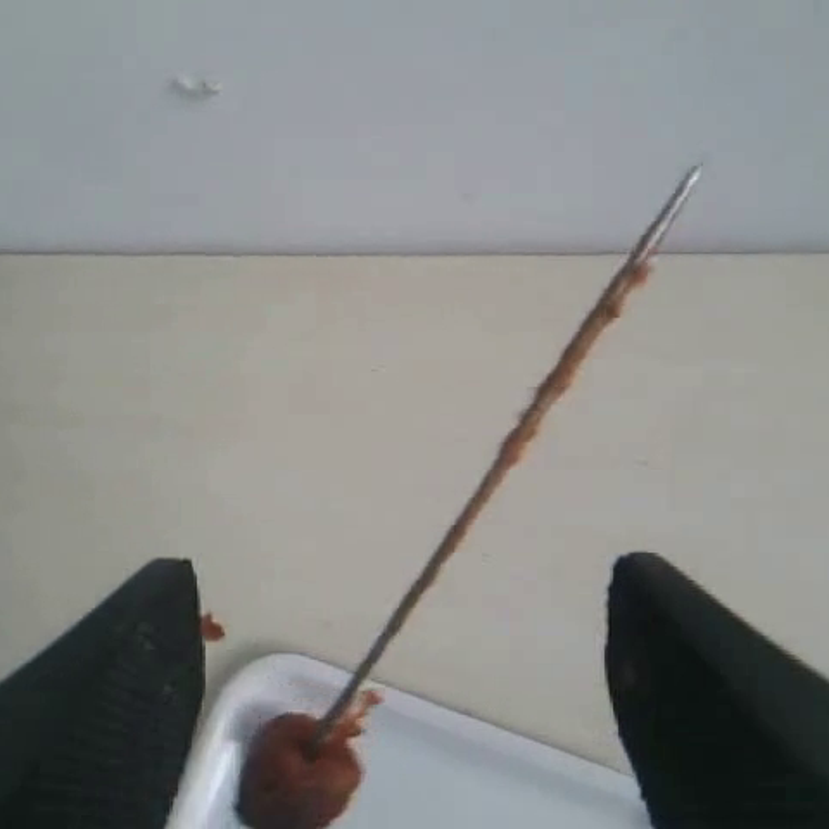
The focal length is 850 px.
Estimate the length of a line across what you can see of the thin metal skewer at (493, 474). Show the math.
Physical size ≈ 26.5 cm
Edges: (313, 740), (700, 170)
Size in pixels = √((700 − 313)² + (740 − 170)²) = 689 px
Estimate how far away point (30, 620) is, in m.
0.413
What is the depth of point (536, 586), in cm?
33.4
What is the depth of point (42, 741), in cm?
7.4
